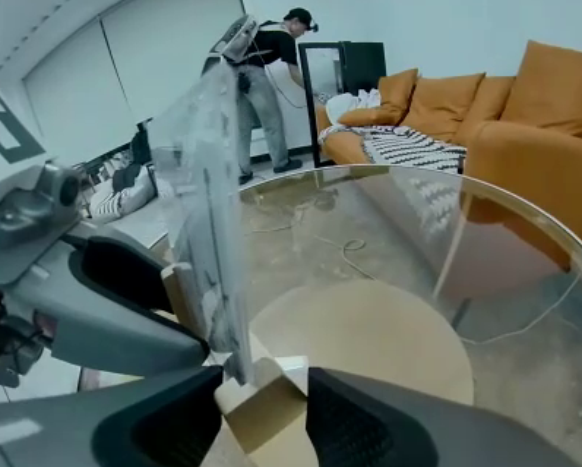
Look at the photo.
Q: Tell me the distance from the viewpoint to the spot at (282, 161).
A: I'd say 2.192 m.
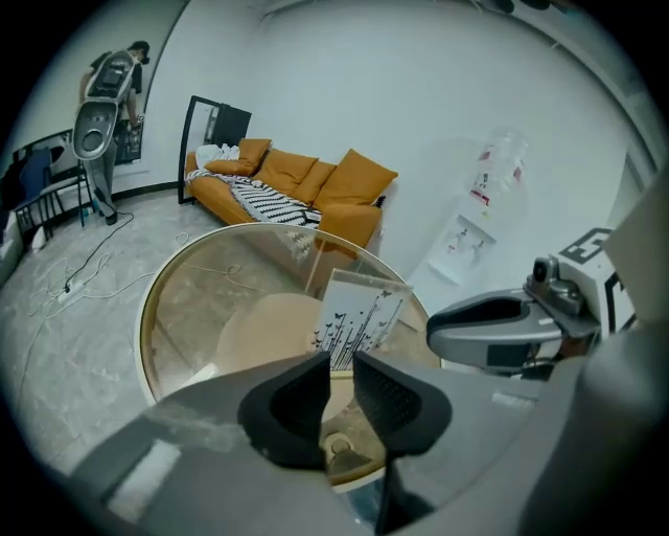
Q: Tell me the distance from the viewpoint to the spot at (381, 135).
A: I'd say 0.823 m.
